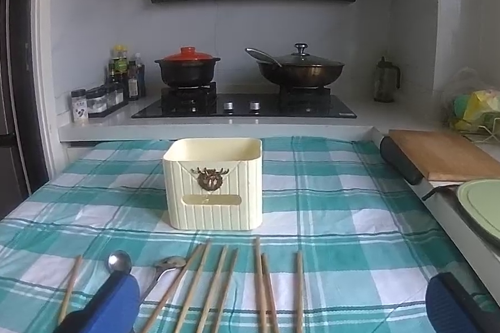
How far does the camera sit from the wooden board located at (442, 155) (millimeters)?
Around 713 mm.
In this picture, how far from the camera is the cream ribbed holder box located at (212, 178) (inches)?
Around 21 in.
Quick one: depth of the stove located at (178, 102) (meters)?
Around 1.23 m.
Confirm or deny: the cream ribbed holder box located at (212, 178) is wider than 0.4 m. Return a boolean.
False
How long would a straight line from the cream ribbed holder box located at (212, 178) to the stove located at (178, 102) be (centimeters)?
Around 79 cm.
